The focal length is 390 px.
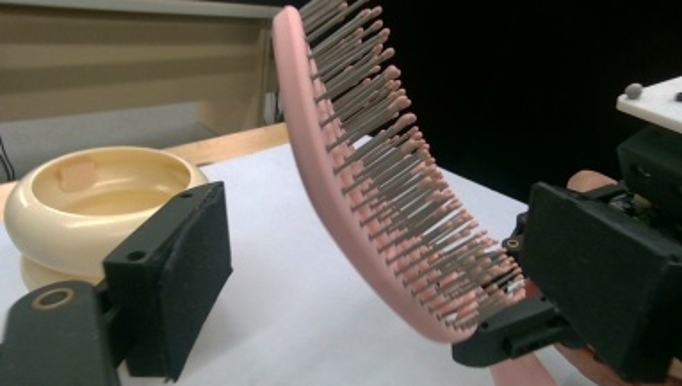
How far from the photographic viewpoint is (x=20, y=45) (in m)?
1.161

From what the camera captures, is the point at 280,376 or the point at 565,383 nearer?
the point at 280,376

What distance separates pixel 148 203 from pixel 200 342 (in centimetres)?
9.9

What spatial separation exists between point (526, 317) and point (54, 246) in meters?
0.208

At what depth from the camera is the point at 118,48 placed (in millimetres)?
1358

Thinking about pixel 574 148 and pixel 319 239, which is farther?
pixel 574 148

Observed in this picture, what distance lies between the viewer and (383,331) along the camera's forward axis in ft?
0.916

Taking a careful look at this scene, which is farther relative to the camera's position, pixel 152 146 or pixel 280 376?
pixel 152 146

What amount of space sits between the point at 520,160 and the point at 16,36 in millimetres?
1534

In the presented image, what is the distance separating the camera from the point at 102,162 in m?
0.243

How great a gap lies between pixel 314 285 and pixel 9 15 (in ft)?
4.531

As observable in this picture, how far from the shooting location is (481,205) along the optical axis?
465 millimetres

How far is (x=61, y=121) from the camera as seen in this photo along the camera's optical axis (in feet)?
4.605

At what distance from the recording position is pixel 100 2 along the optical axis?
1.231 meters

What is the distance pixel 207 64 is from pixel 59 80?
0.545 m

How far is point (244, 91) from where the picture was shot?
5.979 ft

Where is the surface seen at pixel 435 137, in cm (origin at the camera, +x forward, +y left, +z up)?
(123.6, -29.9, 17.5)

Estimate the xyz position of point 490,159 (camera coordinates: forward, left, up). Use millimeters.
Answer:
(1155, -445, 101)

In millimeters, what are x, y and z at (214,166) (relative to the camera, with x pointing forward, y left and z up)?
(454, 149, 31)

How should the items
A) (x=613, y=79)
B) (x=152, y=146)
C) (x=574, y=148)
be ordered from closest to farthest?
(x=613, y=79)
(x=574, y=148)
(x=152, y=146)

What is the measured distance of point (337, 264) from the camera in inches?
13.23

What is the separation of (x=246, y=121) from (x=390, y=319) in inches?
69.00

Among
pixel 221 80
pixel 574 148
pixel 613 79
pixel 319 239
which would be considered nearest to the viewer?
pixel 319 239
